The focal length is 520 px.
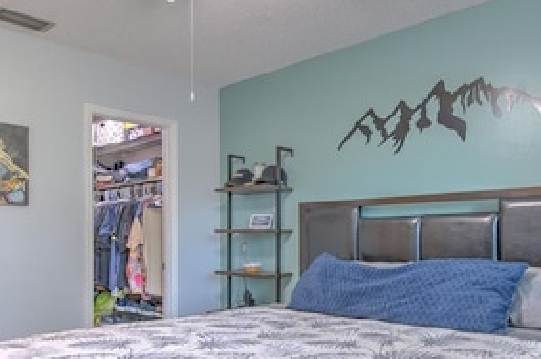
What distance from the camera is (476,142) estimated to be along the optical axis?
112 inches

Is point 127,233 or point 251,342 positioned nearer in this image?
point 251,342

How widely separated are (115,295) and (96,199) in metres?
1.21

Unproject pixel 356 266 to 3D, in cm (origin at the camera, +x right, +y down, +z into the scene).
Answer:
(49, 50, 285)

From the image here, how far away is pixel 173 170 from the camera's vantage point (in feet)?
14.2

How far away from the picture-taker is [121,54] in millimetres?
3972

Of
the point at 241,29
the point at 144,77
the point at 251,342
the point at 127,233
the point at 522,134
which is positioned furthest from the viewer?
the point at 127,233

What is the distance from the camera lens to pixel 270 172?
3.99 m

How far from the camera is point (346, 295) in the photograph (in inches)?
107

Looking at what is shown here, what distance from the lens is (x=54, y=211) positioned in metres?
3.71

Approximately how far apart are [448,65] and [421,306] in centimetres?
147

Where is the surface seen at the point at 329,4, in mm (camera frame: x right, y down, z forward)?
(353, -958, 3038)

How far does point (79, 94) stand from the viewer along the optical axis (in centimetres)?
389

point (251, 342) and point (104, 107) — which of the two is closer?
point (251, 342)

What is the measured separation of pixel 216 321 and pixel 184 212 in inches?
72.8

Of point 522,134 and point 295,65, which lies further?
point 295,65

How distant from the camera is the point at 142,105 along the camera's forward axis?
4186mm

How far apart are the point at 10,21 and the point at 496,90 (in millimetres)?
2886

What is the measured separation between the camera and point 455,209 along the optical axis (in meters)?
2.91

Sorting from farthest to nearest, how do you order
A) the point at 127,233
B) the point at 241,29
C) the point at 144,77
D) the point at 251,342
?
the point at 127,233
the point at 144,77
the point at 241,29
the point at 251,342

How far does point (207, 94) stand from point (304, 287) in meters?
2.22

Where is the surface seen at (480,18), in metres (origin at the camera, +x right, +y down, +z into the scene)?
(1.18, -0.88, 2.91)

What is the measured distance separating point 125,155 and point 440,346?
4.77 metres
